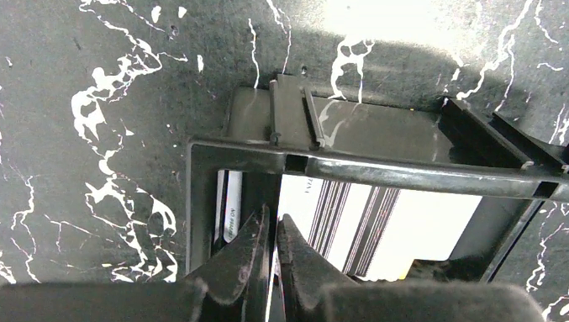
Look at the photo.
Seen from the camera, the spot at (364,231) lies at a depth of 20.9 cm.
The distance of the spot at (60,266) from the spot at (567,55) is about 32.9 cm.
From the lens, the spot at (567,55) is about 18.3 cm away.
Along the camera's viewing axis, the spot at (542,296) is 28.5 cm out.
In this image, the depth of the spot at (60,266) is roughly 24.7 cm.
